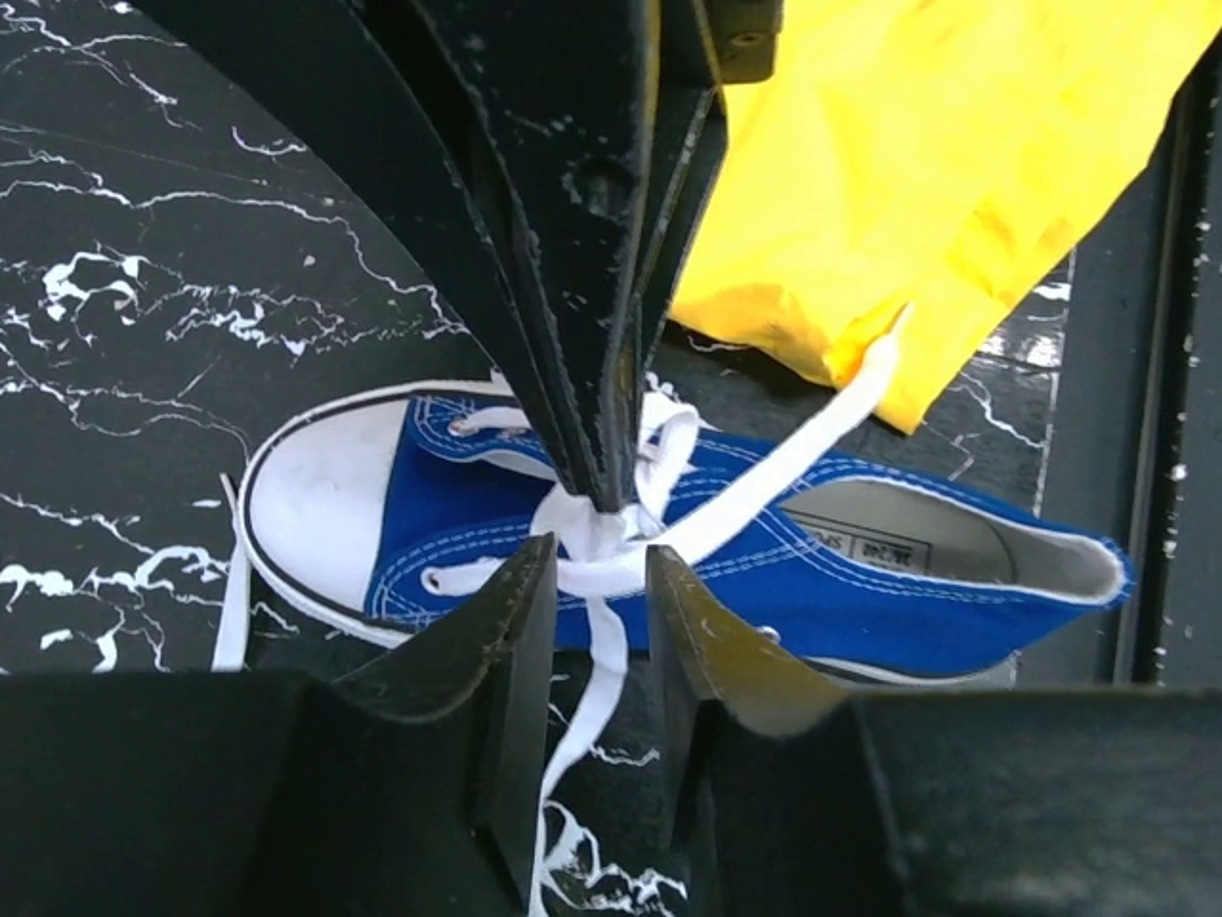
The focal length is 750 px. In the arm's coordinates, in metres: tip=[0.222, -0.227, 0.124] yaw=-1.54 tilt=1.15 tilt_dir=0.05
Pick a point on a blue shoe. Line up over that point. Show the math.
Blue shoe: pixel (388, 497)
Spot straight below the gripper: (610, 576)
Offset right in the picture ≈ -0.070 m
Offset up in the picture ≈ 0.029 m
Picture right, in the arm's axes = (cos(yaw), sin(yaw)) = (cos(-1.54), sin(-1.54)) = (0.031, -1.000)
Picture up, in the arm's axes = (-sin(yaw), cos(yaw)) = (1.000, 0.031)
Move = offset right × picture right + offset up × picture up = -0.070 × (0.031, -1.000) + 0.029 × (1.000, 0.031) = (0.027, 0.071) m
Goal = tip + move = (0.222, -0.227) + (0.027, 0.071) = (0.249, -0.156) m
Length of the move = √(0.027² + 0.071²) = 0.076 m
Lined up to begin with (within 0.02 m)? 0.076 ≥ 0.02, so no
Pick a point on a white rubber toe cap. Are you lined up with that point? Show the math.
White rubber toe cap: pixel (316, 497)
Spot straight below the gripper: (610, 576)
Offset right in the picture ≈ -0.094 m
Offset up in the picture ≈ 0.031 m
Picture right, in the arm's axes = (cos(yaw), sin(yaw)) = (cos(-1.54), sin(-1.54)) = (0.031, -1.000)
Picture up, in the arm's axes = (-sin(yaw), cos(yaw)) = (1.000, 0.031)
Move = offset right × picture right + offset up × picture up = -0.094 × (0.031, -1.000) + 0.031 × (1.000, 0.031) = (0.028, 0.095) m
Goal = tip + move = (0.222, -0.227) + (0.028, 0.095) = (0.250, -0.132) m
Length of the move = √(0.028² + 0.095²) = 0.099 m
Lined up (within 0.02 m)? 0.099 ≥ 0.02, so no
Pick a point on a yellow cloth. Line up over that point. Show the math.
Yellow cloth: pixel (930, 148)
Spot straight below the gripper: (610, 576)
Offset right in the picture ≈ 0.106 m
Offset up in the picture ≈ 0.151 m
Picture right, in the arm's axes = (cos(yaw), sin(yaw)) = (cos(-1.54), sin(-1.54)) = (0.031, -1.000)
Picture up, in the arm's axes = (-sin(yaw), cos(yaw)) = (1.000, 0.031)
Move = offset right × picture right + offset up × picture up = 0.106 × (0.031, -1.000) + 0.151 × (1.000, 0.031) = (0.154, -0.101) m
Goal = tip + move = (0.222, -0.227) + (0.154, -0.101) = (0.376, -0.328) m
Length of the move = √(0.154² + (-0.101)²) = 0.184 m
Lined up to begin with (within 0.02 m)? 0.184 ≥ 0.02, so no
